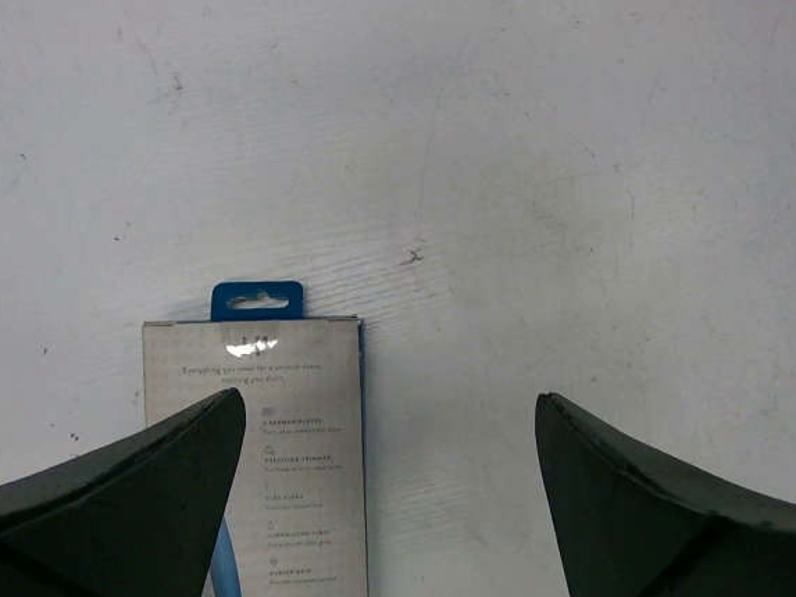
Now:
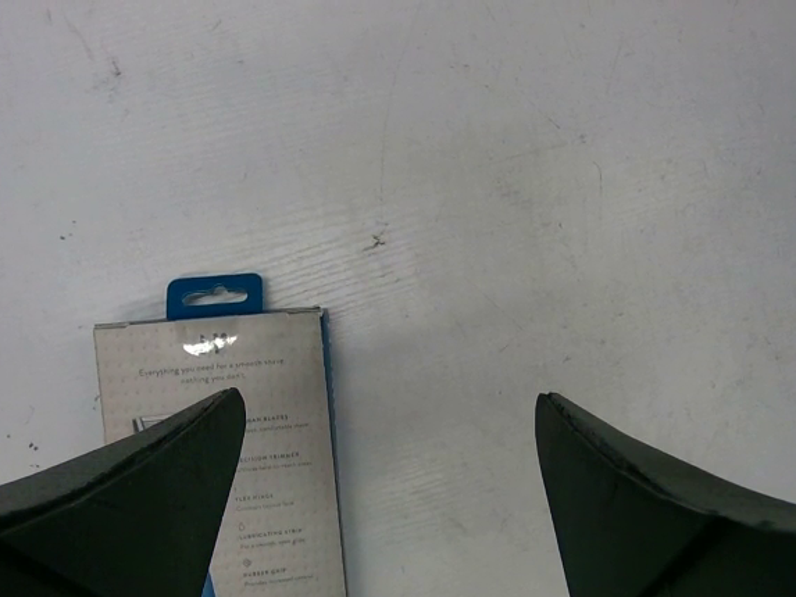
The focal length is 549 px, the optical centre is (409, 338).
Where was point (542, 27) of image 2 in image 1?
[582, 60]
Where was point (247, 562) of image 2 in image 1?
[274, 561]
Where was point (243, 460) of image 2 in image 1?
[274, 460]
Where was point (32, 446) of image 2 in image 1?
[73, 436]
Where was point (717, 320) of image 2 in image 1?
[743, 349]
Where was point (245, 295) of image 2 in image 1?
[286, 301]
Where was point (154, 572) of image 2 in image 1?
on the gripper
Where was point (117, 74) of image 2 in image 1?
[178, 88]
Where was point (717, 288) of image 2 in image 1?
[744, 318]
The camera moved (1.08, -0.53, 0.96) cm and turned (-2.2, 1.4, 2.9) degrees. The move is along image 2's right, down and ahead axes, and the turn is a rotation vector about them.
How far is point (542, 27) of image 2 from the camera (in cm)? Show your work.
Match in image 1: (582, 60)
Lens distortion: small
Without the rotation = (582, 60) rotated by (2.2, -1.4, -2.9) degrees = (556, 27)
Disparity in x = 556 - 542 = 14 px
Pixels from centre = 556 - 409 = 147 px
Depth = (focal length * move right - pixels from centre * move ahead) / disparity = (549 * 1.08 - 147 * 0.96) / 14 = (592.92 - 141.12) / 14 = 451.8 / 14 = 32.3 cm
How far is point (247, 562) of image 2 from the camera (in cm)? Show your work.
Match in image 1: (274, 561)
Lens distortion: small
Without the rotation = (274, 561) rotated by (2.2, -1.4, -2.9) degrees = (273, 545)
Disparity in x = 273 - 247 = 26 px
Pixels from centre = 273 - 409 = -136 px
Depth = (focal length * move right - pixels from centre * move ahead) / disparity = (549 * 1.08 - (-136) * 0.96) / 26 = (592.92 - (-130.56)) / 26 = 723.48 / 26 = 27.8 cm
